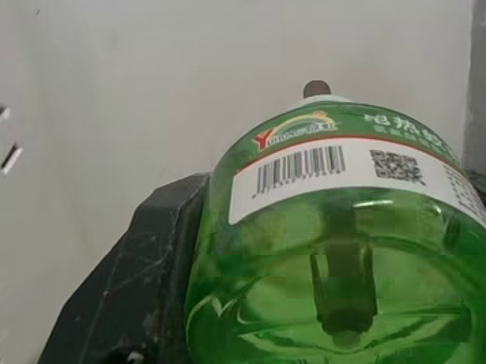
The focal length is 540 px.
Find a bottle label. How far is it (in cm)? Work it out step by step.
Pixel: (335, 162)
Opposite edges: (237, 174), (476, 193)
Size in the image = √((476 − 237)² + (193 − 174)²) = 240 px
True size ≈ 3.3 cm
Depth = focal length × true size / size in the image = 540 × 3.3 / 240 = 7.4 cm
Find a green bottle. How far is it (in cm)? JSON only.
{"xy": [350, 296], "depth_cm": 6.8}
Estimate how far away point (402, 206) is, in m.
0.063
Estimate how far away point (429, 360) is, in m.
0.074
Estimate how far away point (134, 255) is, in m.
0.069
